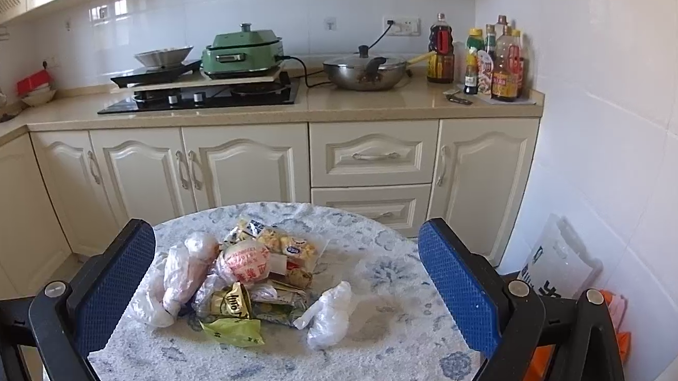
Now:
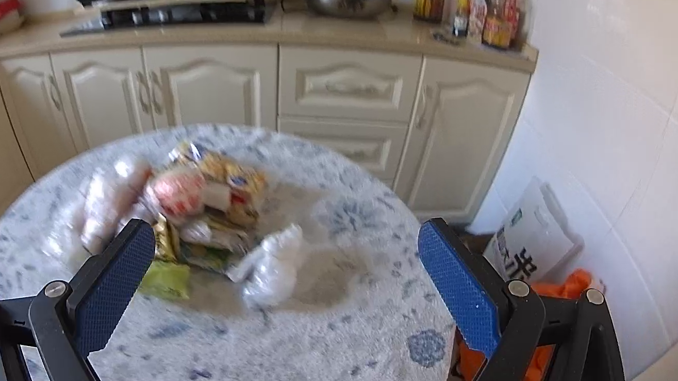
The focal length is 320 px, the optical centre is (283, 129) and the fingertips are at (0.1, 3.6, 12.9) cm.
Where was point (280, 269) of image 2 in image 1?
[336, 315]
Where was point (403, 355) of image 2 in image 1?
[438, 373]
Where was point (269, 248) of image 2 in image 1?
[326, 300]
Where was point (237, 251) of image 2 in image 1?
[298, 306]
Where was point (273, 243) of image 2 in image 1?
[329, 296]
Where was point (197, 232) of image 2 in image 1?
[266, 293]
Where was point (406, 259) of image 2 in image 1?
[434, 300]
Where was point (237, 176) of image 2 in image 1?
[291, 247]
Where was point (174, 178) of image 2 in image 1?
[245, 252]
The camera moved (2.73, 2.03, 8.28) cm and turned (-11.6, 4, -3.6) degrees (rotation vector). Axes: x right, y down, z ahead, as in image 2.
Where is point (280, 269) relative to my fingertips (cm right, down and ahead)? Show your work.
Same point in image 1: (336, 315)
Lens distortion: too large to triangulate
Depth ≈ 26.3 cm
Right of the camera ≈ -0.3 cm
Down from the camera ≈ 12.4 cm
Offset = (right, down, depth) − fingertips = (-0.3, 12.4, 26.3) − (0.1, 3.6, 12.9) = (-0.4, 8.8, 13.4) cm
If I closed now, would that point be between the fingertips? no
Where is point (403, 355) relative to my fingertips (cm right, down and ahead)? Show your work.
Same point in image 1: (438, 373)
Lens distortion: too large to triangulate
Depth ≈ 20.8 cm
Right of the camera ≈ 10.3 cm
Down from the camera ≈ 19.5 cm
Offset = (right, down, depth) − fingertips = (10.3, 19.5, 20.8) − (0.1, 3.6, 12.9) = (10.2, 15.9, 7.9) cm
If I closed now, would that point be between the fingertips? no
